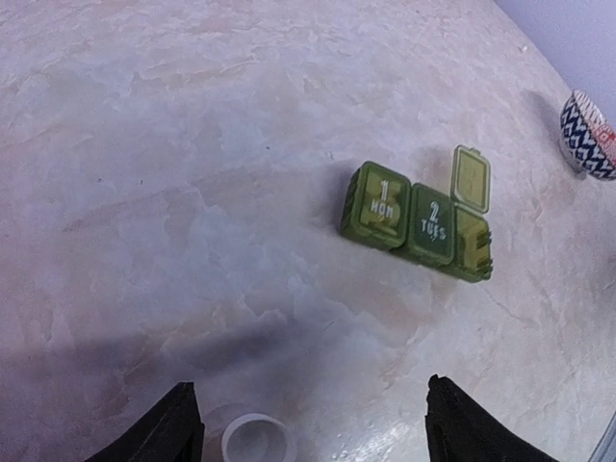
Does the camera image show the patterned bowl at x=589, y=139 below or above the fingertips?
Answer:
above
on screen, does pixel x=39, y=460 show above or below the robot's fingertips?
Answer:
below
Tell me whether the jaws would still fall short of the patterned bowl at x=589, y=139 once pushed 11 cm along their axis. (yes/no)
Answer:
yes
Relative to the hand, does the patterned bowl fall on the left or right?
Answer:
right
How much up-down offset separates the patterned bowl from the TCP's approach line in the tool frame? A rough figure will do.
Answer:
up 6 cm
